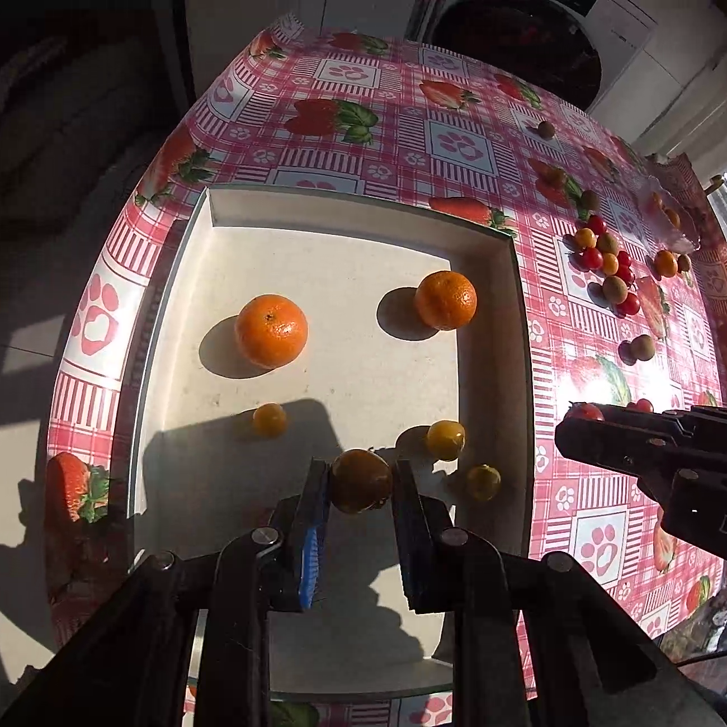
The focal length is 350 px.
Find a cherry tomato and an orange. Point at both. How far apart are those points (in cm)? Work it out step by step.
Cherry tomato: at (595, 220), depth ≈ 27.4 cm
Orange: at (446, 296), depth ≈ 19.1 cm
Offset across the image ≈ 23.3 cm
Depth offset = 27.4 - 19.1 = 8.3 cm
Distance = √(offset across the image² + depth offset²) = √(23.3² + 8.3²) = 24.7 cm
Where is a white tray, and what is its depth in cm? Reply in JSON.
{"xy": [362, 385], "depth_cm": 20.2}
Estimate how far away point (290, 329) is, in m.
0.172
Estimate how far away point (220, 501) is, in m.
0.172
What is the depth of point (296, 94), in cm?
26.6
